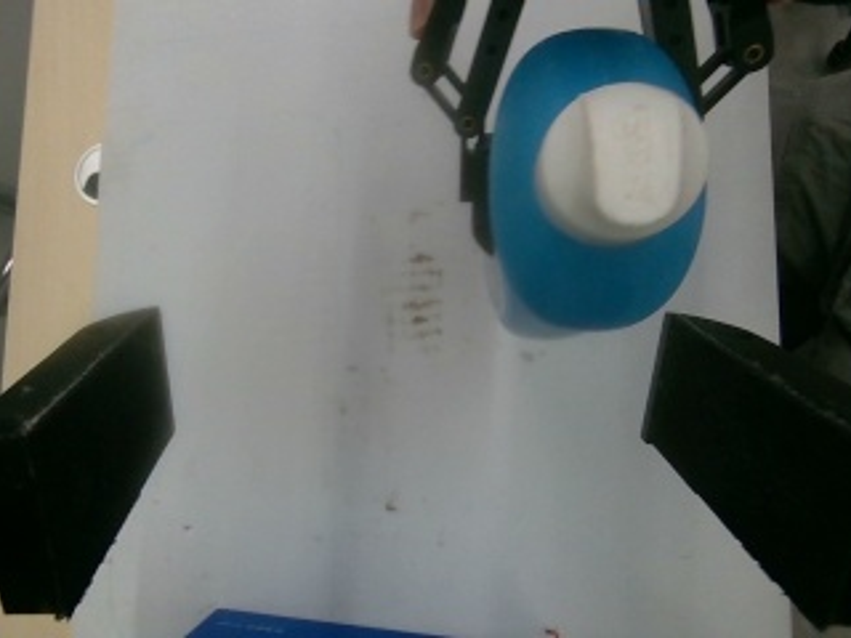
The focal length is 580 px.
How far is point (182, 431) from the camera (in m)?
0.443
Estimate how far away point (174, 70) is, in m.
0.473
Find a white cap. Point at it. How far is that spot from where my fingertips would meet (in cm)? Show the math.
Where the fingertips would meet: at (398, 357), depth ≈ 11.4 cm
White cap: at (620, 166), depth ≈ 11.0 cm
Forward = object depth − fingertip depth = 11.0 − 11.4 = -0.4 cm
Right of the fingertips ≈ 4.3 cm
Down from the fingertips ≈ -3.7 cm
Total distance = √(forward² + right² + down²) = √((-0.4)² + 4.3² + (-3.7)²) = 5.7 cm
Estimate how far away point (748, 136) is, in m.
0.394
